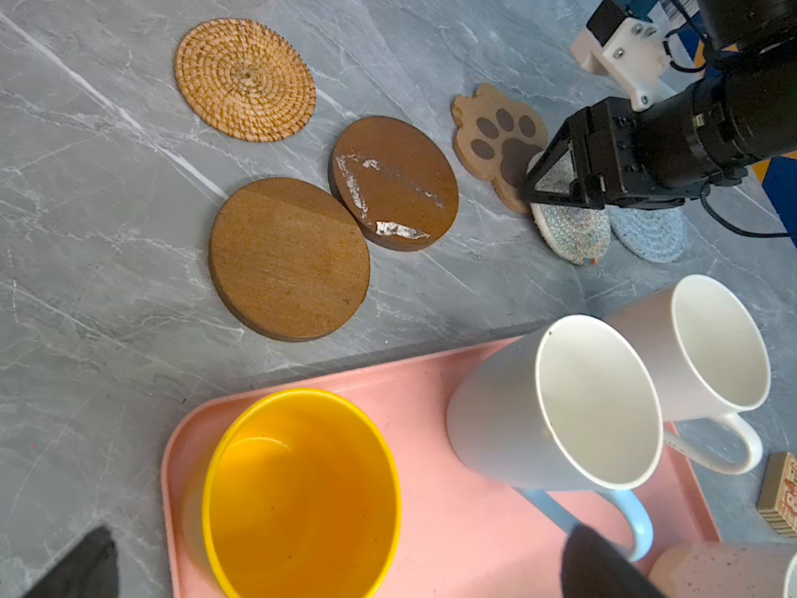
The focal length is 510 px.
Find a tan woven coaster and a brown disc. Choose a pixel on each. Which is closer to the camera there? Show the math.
Tan woven coaster: pixel (242, 75), depth ~ 38.6 cm
Brown disc: pixel (287, 245), depth ~ 33.8 cm
Comparison: 33.8 < 38.6
Closer to the camera: brown disc
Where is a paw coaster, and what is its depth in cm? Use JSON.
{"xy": [498, 125], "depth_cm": 47.5}
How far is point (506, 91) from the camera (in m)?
0.507
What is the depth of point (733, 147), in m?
0.305
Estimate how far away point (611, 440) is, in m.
0.284
